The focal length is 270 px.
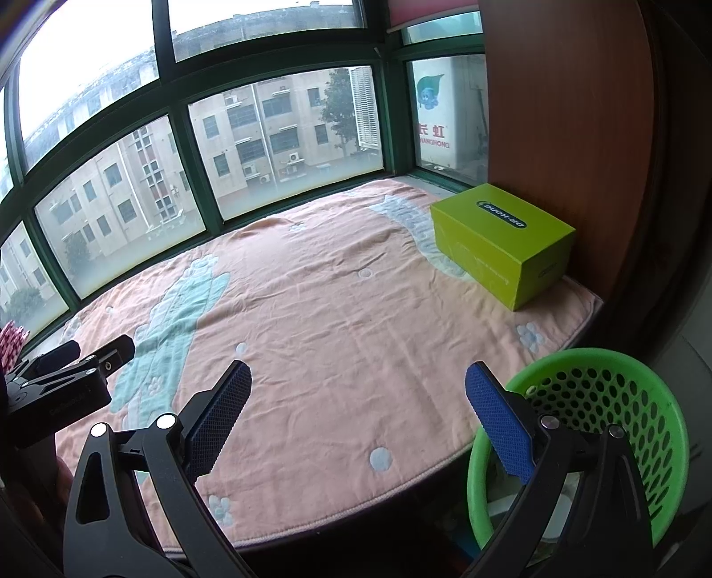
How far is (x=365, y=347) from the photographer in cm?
34.2

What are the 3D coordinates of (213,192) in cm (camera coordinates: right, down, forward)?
(-41.0, -27.0, 66.9)

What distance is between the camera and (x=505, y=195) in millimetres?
407

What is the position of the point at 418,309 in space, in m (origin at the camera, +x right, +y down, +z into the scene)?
(0.085, 0.031, 0.378)

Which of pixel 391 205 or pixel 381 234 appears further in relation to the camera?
pixel 391 205

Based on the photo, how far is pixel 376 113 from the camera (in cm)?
76.6

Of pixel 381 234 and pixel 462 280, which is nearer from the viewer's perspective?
pixel 462 280

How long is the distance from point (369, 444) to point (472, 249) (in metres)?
0.299

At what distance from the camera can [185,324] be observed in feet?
1.386

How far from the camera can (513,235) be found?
12.83 inches

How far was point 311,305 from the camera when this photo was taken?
42.2cm

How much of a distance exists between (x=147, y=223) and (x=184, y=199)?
142mm

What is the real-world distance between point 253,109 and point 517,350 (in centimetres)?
80.7

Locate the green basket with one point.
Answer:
(632, 378)

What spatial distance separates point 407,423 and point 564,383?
195 millimetres

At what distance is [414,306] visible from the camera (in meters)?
0.384

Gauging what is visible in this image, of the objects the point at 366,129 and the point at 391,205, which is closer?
the point at 391,205

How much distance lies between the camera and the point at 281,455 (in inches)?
9.45
